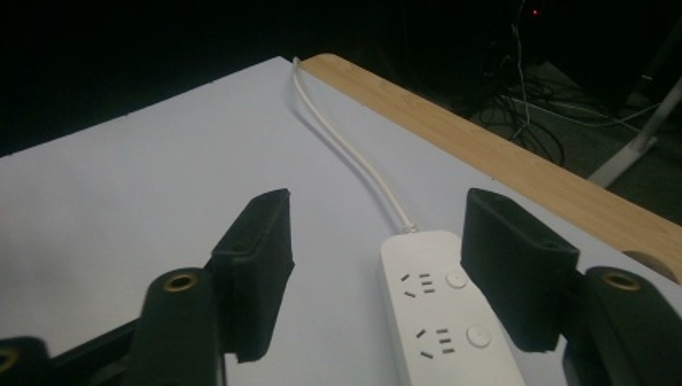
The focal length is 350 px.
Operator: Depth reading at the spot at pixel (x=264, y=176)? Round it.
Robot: Approx. 0.38 m
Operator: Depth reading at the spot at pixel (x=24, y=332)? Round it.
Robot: Approx. 0.26 m
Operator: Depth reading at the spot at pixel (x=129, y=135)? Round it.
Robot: Approx. 0.43 m
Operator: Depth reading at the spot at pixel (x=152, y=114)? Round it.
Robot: Approx. 0.46 m
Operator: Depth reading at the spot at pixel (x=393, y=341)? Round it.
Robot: Approx. 0.25 m
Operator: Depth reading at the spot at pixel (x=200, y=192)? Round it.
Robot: Approx. 0.36 m
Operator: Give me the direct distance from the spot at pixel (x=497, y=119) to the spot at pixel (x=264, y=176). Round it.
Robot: Approx. 1.49 m
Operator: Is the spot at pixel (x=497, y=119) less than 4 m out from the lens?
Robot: Yes
